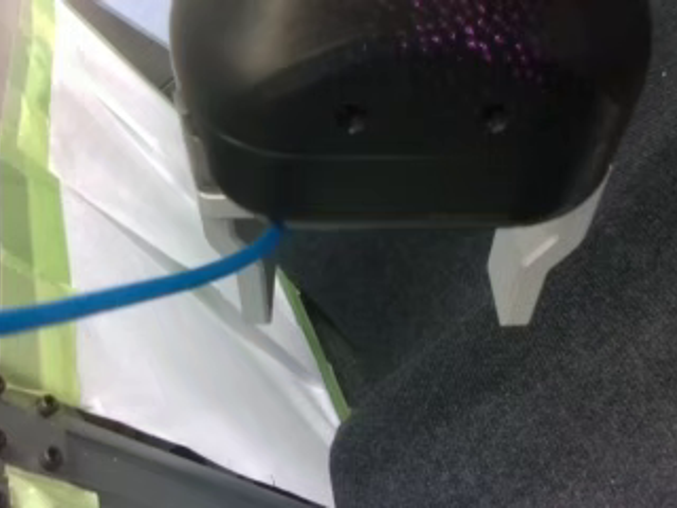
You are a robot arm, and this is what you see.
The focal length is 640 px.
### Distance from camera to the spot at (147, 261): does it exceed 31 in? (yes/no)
No.

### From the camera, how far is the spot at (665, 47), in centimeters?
71.7

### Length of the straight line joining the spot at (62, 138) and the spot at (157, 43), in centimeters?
42.3

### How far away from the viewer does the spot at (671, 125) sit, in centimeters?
61.9

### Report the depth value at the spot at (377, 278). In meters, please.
0.865

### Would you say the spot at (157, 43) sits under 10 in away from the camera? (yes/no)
No.

